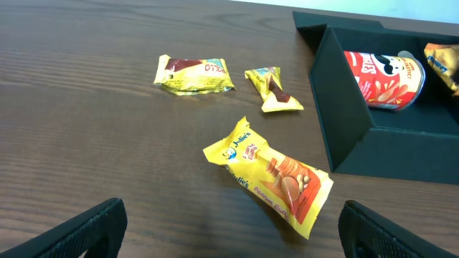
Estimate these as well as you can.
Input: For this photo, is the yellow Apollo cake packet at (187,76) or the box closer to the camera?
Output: box
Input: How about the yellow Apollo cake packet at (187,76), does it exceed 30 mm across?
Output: yes
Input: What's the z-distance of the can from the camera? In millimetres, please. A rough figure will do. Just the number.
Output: 271
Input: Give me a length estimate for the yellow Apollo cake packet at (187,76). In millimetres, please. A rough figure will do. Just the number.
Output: 95
